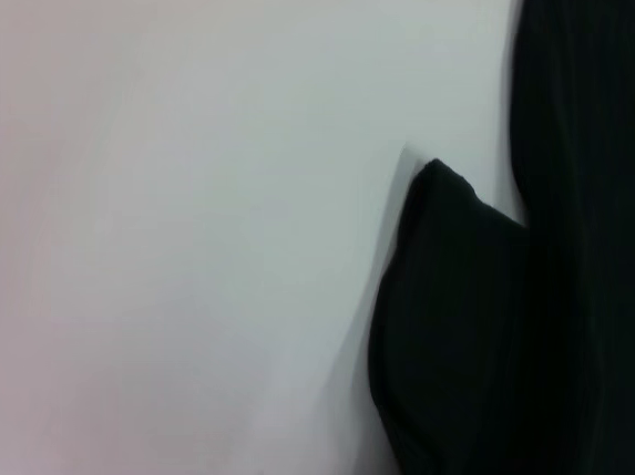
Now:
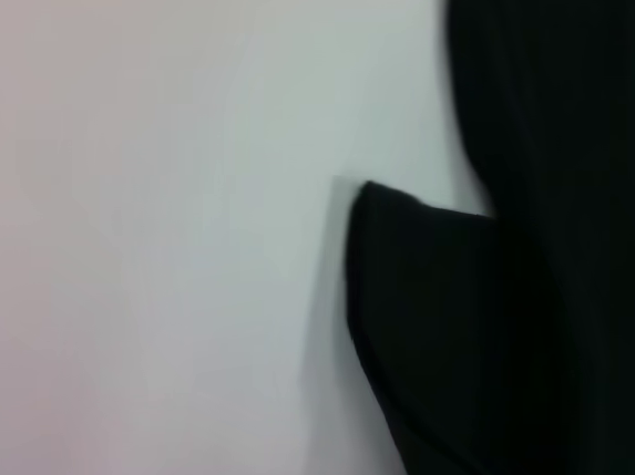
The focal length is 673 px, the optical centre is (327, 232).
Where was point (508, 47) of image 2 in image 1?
[564, 81]
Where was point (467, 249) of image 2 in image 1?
[500, 250]
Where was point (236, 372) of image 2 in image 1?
[292, 299]
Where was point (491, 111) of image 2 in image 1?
[543, 133]
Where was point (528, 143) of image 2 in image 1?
[570, 170]
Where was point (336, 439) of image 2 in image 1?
[362, 386]
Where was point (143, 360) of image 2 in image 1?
[217, 263]
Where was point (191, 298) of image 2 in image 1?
[267, 219]
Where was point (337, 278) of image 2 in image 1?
[389, 242]
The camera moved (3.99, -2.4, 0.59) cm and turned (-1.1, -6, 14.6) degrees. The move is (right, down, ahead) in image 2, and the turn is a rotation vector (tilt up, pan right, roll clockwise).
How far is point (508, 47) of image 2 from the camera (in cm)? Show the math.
In image 1: (564, 81)
Lens distortion: small
With the camera's turn undone = (564, 81) rotated by (1.1, 6, -14.6) degrees = (597, -6)
Shift in x = 597 - 508 = 89 px
Pixels from centre = 597 - 327 = 270 px
Depth = (focal length * move right - pixels from centre * move ahead) / shift = (673 * 3.99 - 270 * 0.59) / 89 = (2685.27 - 159.3) / 89 = 2525.97 / 89 = 28.4 cm
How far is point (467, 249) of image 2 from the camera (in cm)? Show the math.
In image 1: (500, 250)
Lens distortion: small
With the camera's turn undone = (500, 250) rotated by (1.1, 6, -14.6) degrees = (574, 183)
Shift in x = 574 - 467 = 107 px
Pixels from centre = 574 - 327 = 247 px
Depth = (focal length * move right - pixels from centre * move ahead) / shift = (673 * 3.99 - 247 * 0.59) / 107 = (2685.27 - 145.73) / 107 = 2539.54 / 107 = 23.7 cm
